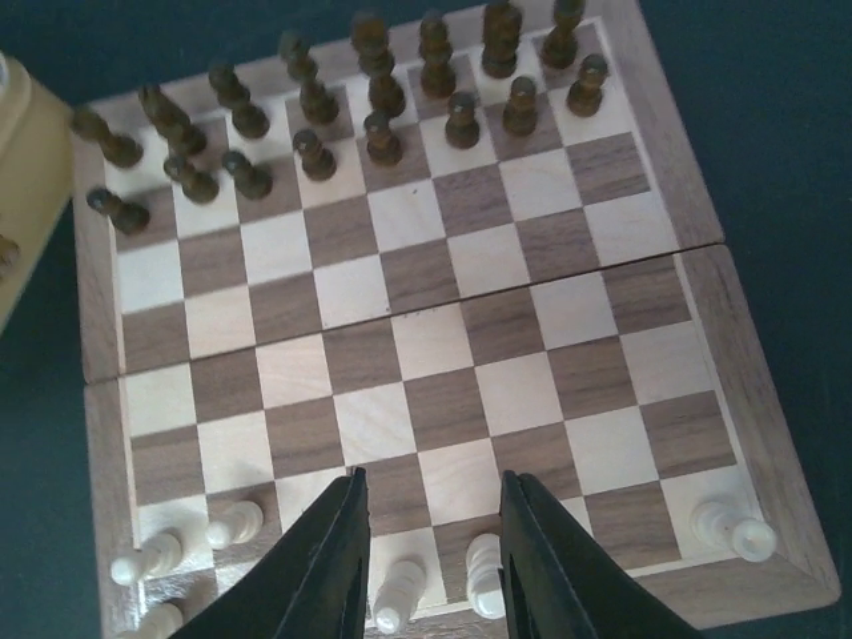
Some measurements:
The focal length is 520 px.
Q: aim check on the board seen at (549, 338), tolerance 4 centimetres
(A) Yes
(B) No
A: B
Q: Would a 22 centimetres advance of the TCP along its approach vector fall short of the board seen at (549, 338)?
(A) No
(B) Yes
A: A
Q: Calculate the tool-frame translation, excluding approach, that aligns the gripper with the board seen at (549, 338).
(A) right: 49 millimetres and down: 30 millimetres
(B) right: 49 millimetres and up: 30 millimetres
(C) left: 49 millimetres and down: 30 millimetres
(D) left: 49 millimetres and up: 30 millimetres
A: A
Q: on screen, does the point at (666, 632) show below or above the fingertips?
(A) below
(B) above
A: A
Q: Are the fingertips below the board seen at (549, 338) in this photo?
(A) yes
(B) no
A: A
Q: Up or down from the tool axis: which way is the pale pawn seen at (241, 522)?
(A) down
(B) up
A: A
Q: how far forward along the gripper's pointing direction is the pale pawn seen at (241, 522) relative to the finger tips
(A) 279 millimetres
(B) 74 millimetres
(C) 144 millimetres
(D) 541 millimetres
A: B
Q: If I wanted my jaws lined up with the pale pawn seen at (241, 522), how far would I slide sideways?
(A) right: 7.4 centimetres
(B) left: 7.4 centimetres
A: B
